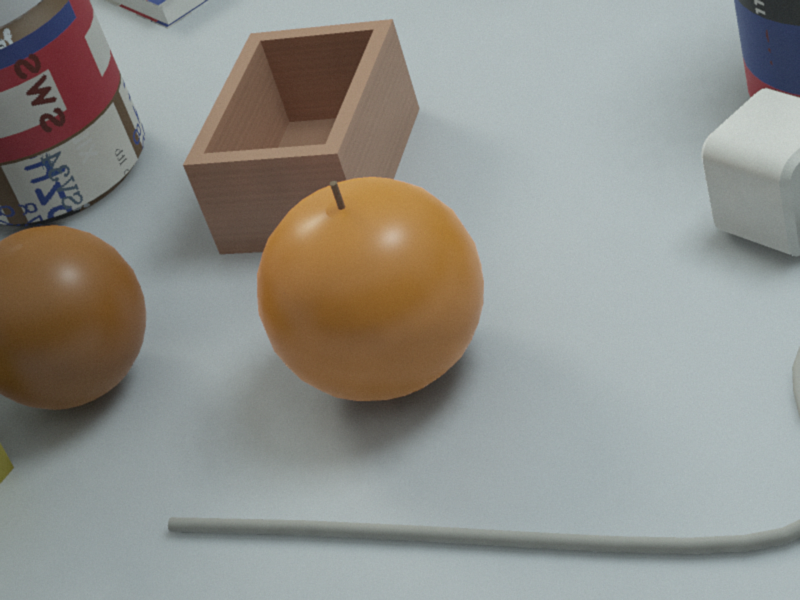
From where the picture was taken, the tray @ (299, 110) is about 29 inches away.
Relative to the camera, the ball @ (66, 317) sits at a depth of 24 inches.
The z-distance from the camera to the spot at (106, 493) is 24 inches.
